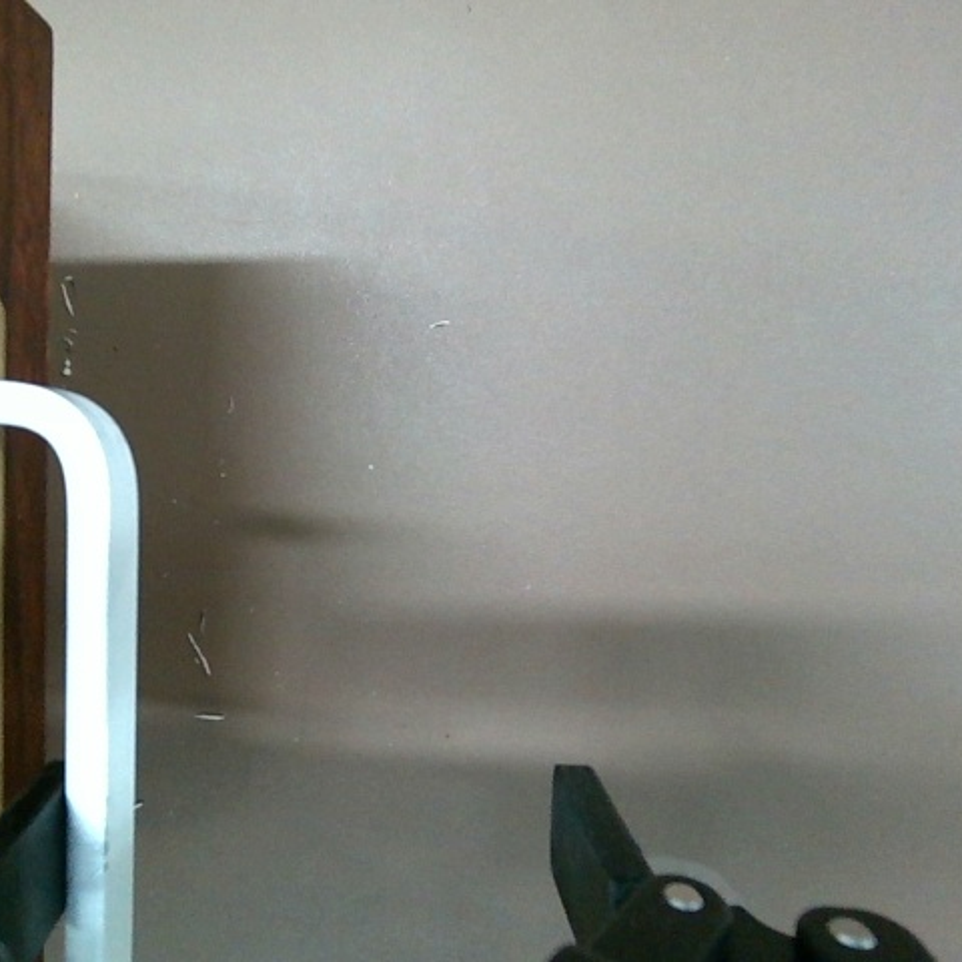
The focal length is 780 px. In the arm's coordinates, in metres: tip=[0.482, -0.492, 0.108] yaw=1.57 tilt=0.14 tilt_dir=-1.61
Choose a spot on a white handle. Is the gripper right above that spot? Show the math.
White handle: at (91, 445)
Spot straight below the gripper: (390, 637)
Gap right in the picture: about -0.033 m
Gap up in the picture: about 0.073 m
Picture right, in the arm's axes = (cos(yaw), sin(yaw)) = (cos(1.57), sin(1.57)) = (0.001, 1.000)
Picture up, in the arm's axes = (-sin(yaw), cos(yaw)) = (-1.000, 0.001)
Move = gap right * picture right + gap up * picture up = -0.033 * (0.001, 1.000) + 0.073 * (-1.000, 0.001) = (-0.073, -0.033) m
Goal = tip + move = (0.482, -0.492) + (-0.073, -0.033) = (0.409, -0.525) m
Distance to move = sqrt((-0.073)^2 + (-0.033)^2) = 0.080 m
Lined up (within 0.02 m)? 0.080 >= 0.02, so no
